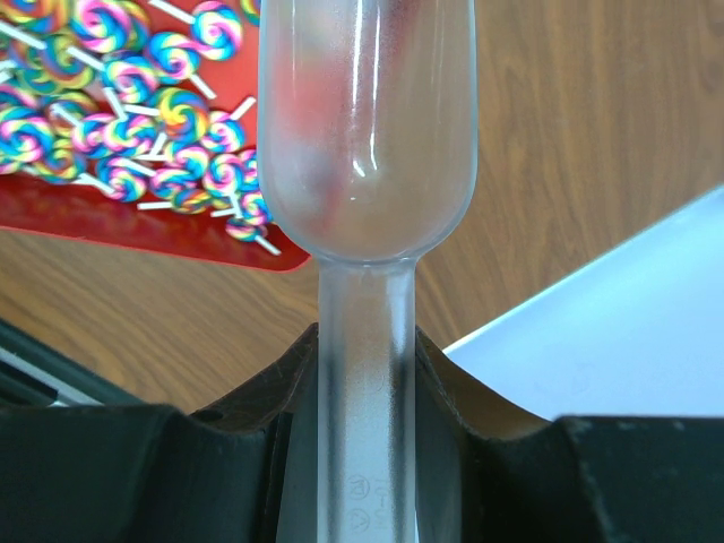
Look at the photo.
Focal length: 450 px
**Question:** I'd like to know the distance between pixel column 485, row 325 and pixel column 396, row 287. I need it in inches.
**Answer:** ~15.3 inches

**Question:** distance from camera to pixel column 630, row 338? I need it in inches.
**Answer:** ~18.5 inches

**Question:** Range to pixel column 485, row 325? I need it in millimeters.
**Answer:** ~478 millimeters

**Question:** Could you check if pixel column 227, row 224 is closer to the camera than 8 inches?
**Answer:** No

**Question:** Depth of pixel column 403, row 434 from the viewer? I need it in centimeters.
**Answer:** ~11.2 centimeters

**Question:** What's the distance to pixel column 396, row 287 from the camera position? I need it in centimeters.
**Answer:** ~10.9 centimeters

